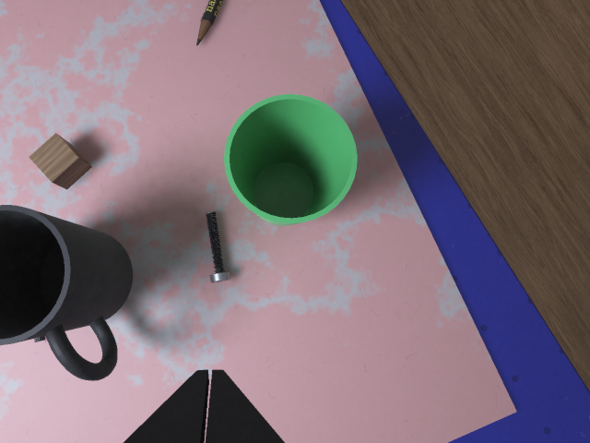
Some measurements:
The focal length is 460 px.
Question: How far ahead of your fingertips is the cube seen at (60,161), counting only the way the gripper faces?
Options: 23.9 centimeters | 16.9 centimeters
Answer: 23.9 centimeters

Question: How far apart are the jaw tips and the mug seen at (24,281)?
Options: 26.3 centimeters | 54.1 centimeters | 228.9 centimeters | 111.2 centimeters
Answer: 26.3 centimeters

Question: Fingertips: closer than 30 centimeters to the bolt seen at (216,249)?
Options: Yes | No
Answer: Yes

Question: If the hand keeps moving straight where it points, how far until the fingertips are level with the cup seen at (290,159)?
Options: 44.7 centimeters | 80.5 centimeters | 24.9 centimeters
Answer: 24.9 centimeters

